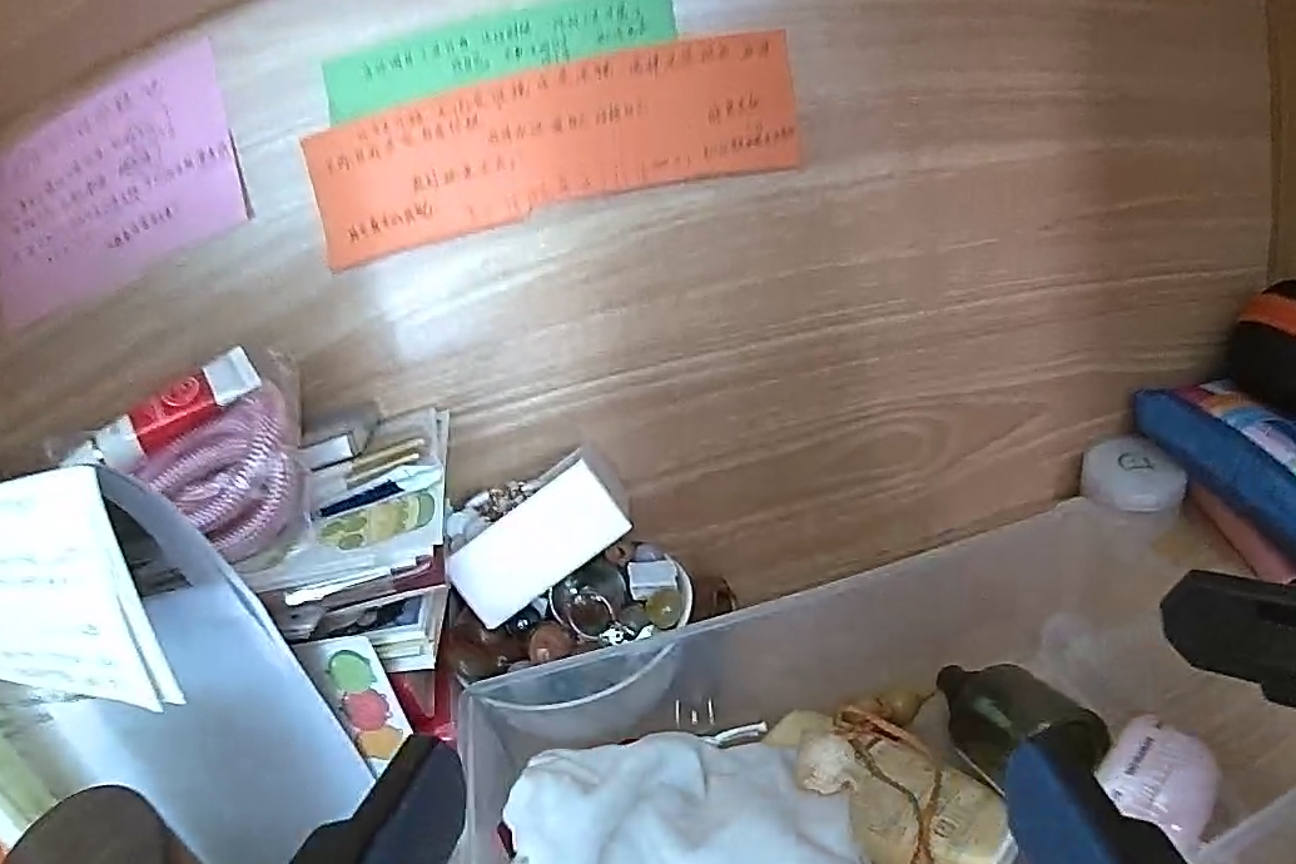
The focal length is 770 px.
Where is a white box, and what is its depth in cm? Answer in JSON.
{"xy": [545, 555], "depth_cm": 29.0}
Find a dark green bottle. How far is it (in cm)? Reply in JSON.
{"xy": [1014, 718], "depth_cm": 23.8}
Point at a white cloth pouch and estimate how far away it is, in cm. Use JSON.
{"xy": [701, 855], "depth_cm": 18.0}
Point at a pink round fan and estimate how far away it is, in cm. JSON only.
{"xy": [1165, 774], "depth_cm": 19.5}
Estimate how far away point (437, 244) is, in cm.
28.8
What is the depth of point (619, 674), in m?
0.279
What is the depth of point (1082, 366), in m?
0.400
